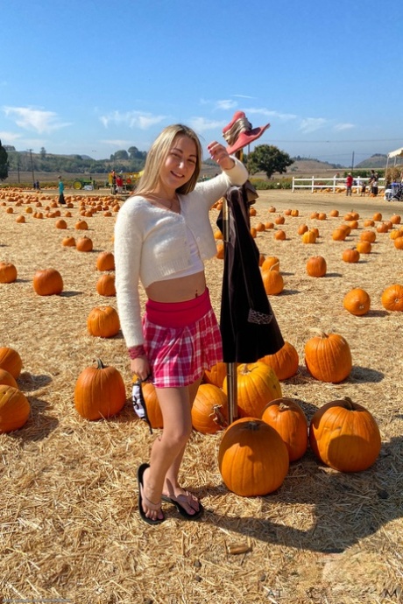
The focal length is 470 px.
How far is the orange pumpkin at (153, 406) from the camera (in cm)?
388.5
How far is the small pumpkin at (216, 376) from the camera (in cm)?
431.6
